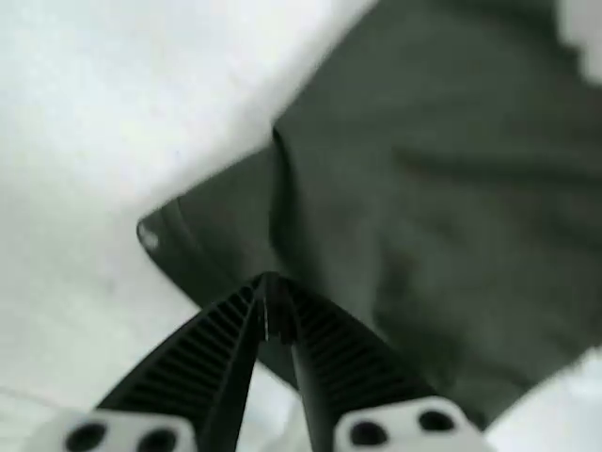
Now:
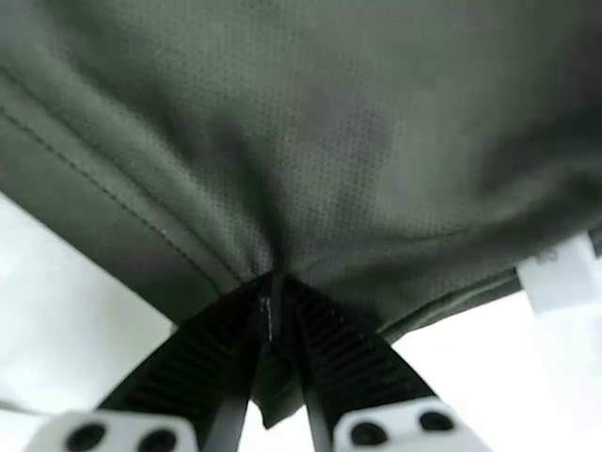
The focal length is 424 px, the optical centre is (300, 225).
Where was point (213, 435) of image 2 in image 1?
on the gripper
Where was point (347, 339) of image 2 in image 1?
on the gripper
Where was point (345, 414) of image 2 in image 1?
on the gripper
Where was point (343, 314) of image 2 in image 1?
on the gripper
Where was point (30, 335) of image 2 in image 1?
hidden
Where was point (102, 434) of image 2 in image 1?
on the gripper
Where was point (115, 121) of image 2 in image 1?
hidden
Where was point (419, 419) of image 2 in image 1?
on the gripper
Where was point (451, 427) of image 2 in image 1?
on the gripper
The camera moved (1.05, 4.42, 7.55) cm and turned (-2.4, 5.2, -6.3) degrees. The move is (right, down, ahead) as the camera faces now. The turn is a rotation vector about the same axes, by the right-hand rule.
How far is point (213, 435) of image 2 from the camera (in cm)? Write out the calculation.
Same point in image 1: it moves with the camera, so can't triangulate
Depth by eye: about 7.8 cm
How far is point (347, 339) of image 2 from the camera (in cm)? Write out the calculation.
Same point in image 1: it moves with the camera, so can't triangulate
Depth by eye: about 10.1 cm
